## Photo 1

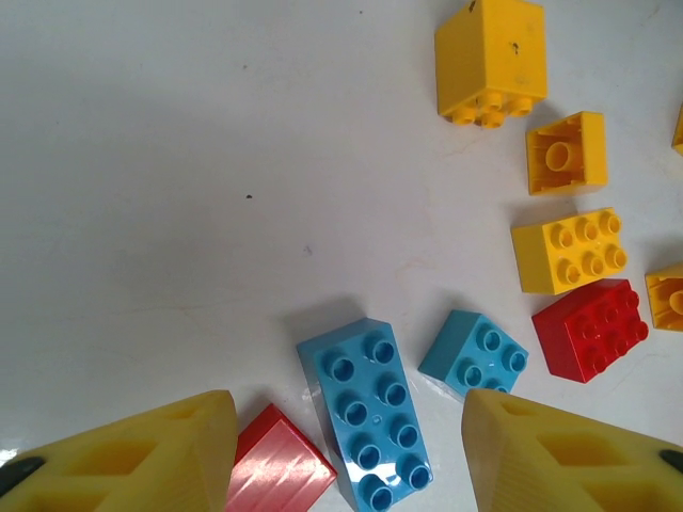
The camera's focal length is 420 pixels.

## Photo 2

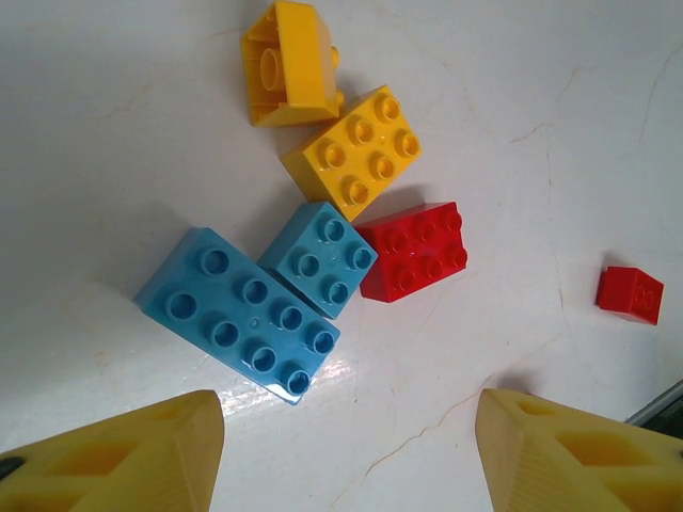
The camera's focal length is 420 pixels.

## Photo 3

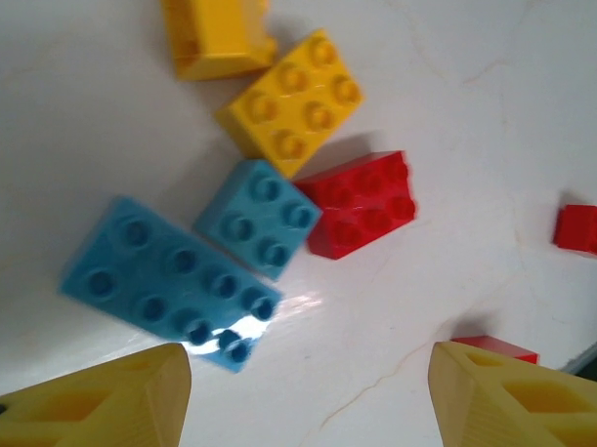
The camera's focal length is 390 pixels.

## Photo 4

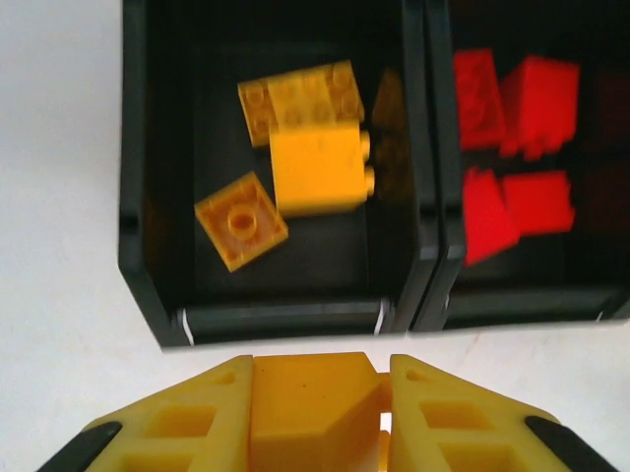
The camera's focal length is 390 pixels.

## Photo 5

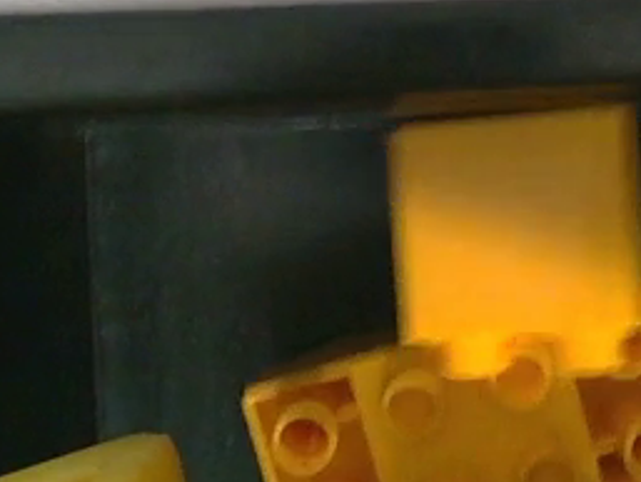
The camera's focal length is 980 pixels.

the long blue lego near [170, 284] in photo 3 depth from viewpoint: 11.6 centimeters
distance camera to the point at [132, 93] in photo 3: 12.4 centimeters
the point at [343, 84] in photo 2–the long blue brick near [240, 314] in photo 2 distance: 10.4 centimeters
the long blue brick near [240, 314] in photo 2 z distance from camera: 13.5 centimeters
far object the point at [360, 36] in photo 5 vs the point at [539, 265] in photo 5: The point at [539, 265] in photo 5
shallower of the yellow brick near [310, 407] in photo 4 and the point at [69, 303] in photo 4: The yellow brick near [310, 407] in photo 4
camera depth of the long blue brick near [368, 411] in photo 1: 14.3 centimeters
